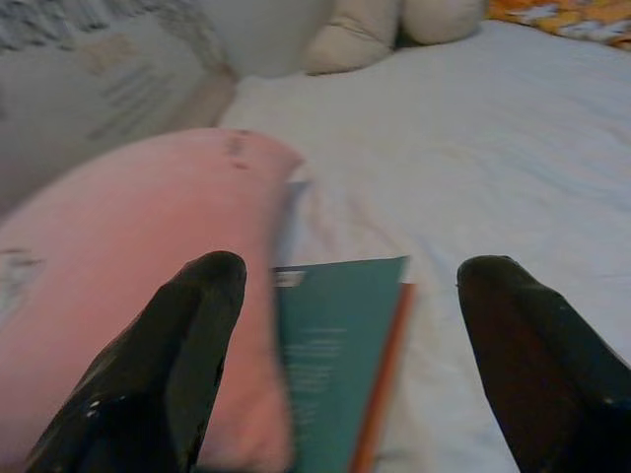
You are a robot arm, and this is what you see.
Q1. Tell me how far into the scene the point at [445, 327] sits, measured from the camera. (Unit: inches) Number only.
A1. 12.1

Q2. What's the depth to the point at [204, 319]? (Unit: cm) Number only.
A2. 7.5

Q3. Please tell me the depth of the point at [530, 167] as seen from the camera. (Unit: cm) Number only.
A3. 46.5

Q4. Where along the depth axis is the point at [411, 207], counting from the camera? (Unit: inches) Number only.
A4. 17.9

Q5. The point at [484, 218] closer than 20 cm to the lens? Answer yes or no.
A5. No.

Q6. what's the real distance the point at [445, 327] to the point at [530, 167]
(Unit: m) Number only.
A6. 0.265

